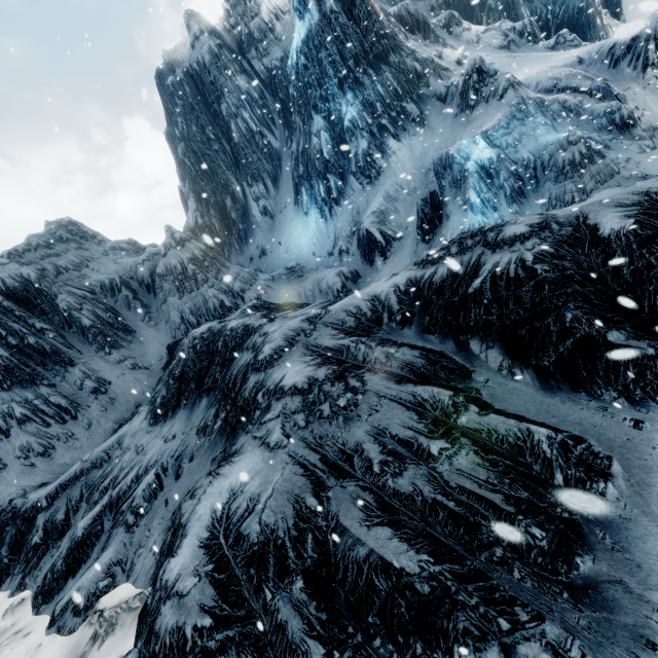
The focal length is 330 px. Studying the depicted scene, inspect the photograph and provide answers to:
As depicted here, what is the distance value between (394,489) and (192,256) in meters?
16.8

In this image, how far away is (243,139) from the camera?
28.5m

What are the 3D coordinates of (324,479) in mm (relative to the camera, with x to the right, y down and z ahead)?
(-60, 1946, 4250)

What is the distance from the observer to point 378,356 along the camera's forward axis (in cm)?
586

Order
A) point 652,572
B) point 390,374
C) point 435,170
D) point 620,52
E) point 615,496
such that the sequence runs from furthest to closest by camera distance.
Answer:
point 620,52 → point 435,170 → point 390,374 → point 615,496 → point 652,572

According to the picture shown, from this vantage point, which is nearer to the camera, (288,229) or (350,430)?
(350,430)

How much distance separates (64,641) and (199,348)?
21.3ft

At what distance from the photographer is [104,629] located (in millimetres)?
4848

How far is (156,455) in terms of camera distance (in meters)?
8.17

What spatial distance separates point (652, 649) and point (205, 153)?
35601 millimetres

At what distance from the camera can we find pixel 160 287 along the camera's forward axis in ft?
57.0

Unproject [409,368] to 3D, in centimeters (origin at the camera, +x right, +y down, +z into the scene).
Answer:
(133, 65, 544)

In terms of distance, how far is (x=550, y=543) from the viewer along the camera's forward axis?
3.09 m

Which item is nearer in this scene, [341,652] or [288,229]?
[341,652]

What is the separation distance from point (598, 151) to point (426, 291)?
9322mm

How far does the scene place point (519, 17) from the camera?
25.6m

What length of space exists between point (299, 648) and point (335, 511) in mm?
1213

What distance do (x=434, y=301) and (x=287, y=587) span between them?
16.7 feet

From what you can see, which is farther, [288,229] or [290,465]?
[288,229]

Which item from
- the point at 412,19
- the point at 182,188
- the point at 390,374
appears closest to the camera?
the point at 390,374

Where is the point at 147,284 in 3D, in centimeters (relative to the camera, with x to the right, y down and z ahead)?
(-994, -245, 1802)

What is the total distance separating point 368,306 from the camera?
7383 mm

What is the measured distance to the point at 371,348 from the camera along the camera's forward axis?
20.0ft
